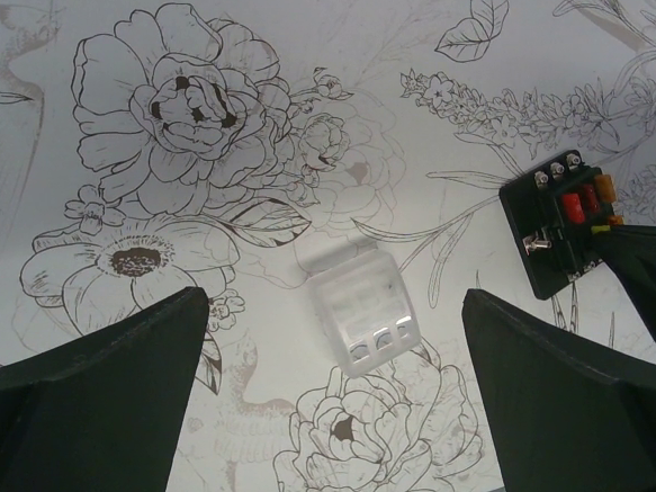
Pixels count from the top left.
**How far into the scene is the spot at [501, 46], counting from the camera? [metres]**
about 0.278 m

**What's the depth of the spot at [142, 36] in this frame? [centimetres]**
about 21.5 cm

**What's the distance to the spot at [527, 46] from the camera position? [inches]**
about 11.2 in

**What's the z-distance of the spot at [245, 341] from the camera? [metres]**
about 0.242 m

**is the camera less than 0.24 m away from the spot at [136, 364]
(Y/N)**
Y

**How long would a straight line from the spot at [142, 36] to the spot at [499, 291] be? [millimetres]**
about 256 mm

